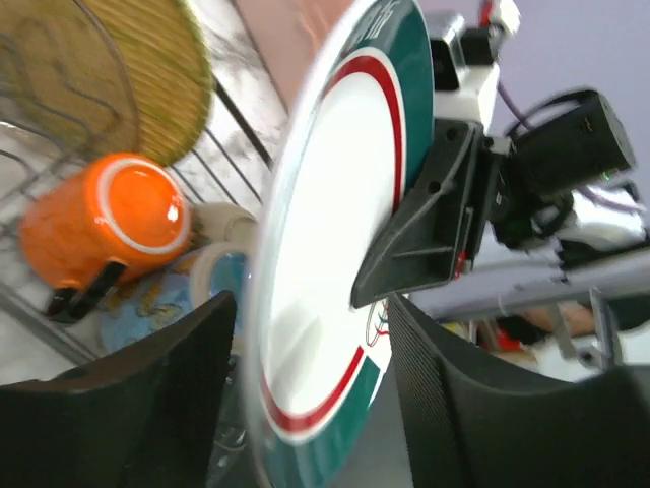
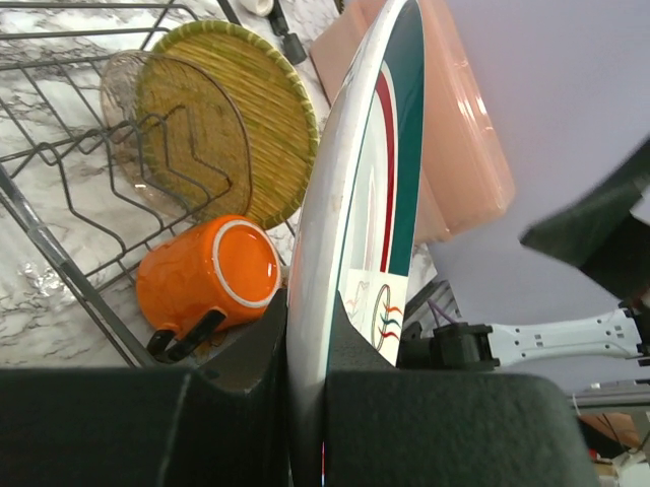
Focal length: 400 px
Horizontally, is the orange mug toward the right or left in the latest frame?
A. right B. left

B

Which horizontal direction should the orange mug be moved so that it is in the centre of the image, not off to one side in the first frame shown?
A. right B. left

A

